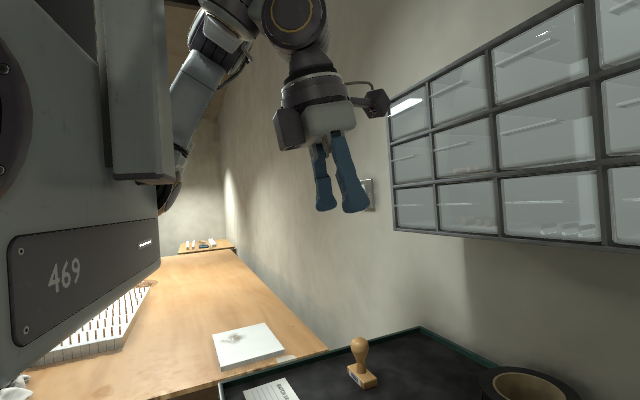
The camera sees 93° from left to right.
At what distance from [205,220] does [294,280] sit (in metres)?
3.665

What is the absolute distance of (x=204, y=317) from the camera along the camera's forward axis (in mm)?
1370

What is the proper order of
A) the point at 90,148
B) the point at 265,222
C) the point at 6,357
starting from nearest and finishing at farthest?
1. the point at 6,357
2. the point at 90,148
3. the point at 265,222

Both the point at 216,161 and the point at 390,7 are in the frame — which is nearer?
the point at 390,7

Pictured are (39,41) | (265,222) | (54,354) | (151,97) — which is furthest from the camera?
(265,222)

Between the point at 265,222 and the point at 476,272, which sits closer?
the point at 476,272

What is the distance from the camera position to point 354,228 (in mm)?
995

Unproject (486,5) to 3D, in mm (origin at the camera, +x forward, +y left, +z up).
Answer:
(520, -285, 333)

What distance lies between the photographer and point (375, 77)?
0.834 metres

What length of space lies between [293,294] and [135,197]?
4.763 feet

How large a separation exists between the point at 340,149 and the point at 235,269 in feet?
7.525

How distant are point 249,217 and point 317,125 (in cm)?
263.8

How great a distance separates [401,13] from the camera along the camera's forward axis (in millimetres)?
720

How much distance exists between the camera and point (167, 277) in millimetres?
2262

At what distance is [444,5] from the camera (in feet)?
1.976

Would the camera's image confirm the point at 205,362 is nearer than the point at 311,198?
Yes

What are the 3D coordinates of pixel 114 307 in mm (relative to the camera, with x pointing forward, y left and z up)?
(1480, 1000, -523)

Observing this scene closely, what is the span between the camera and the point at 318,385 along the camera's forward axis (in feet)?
1.742

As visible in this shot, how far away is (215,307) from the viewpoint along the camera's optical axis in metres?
1.499

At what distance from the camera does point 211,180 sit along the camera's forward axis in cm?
494.0

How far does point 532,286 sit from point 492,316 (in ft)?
0.339

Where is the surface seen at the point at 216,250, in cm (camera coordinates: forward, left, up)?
(375.7, 127.9, -62.4)

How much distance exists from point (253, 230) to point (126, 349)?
5.246ft
